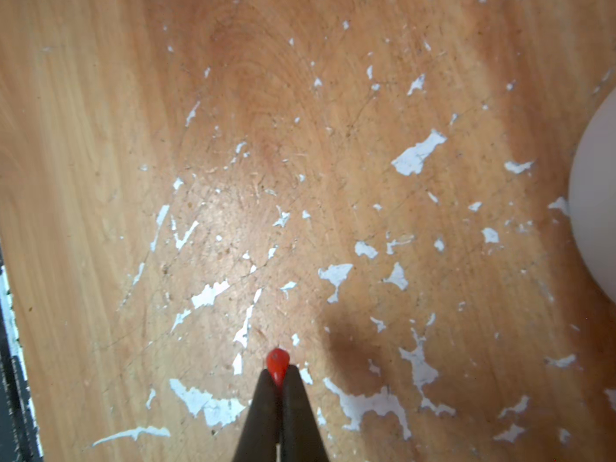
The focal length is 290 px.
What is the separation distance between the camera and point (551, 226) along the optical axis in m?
0.111

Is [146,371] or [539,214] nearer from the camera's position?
[539,214]

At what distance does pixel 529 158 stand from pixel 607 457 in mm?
98

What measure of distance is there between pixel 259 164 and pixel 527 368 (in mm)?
124

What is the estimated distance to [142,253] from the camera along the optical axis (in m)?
0.140

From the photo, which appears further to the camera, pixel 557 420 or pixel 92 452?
pixel 92 452

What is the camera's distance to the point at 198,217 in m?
0.134

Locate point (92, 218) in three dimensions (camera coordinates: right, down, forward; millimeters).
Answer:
(-115, -6, 144)

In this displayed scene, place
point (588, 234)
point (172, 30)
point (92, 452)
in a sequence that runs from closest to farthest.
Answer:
point (588, 234), point (172, 30), point (92, 452)

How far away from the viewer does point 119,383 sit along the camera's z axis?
147 millimetres

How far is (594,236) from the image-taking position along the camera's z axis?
4.22 inches

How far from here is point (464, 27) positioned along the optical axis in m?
0.111

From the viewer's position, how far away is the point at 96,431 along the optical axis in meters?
0.152

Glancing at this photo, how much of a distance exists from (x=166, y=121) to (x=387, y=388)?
148mm

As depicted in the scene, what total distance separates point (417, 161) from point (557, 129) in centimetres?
4.5

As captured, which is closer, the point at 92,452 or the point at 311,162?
the point at 311,162

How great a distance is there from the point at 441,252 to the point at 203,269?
0.336ft

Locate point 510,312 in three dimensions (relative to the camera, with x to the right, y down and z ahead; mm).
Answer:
(72, 27, 115)

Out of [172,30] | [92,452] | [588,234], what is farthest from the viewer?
[92,452]

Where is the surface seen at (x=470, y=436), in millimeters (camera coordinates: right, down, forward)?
(60, 72, 120)

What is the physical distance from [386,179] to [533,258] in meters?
0.056

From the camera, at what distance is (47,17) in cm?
14.3

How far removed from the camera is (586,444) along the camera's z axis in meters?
0.114
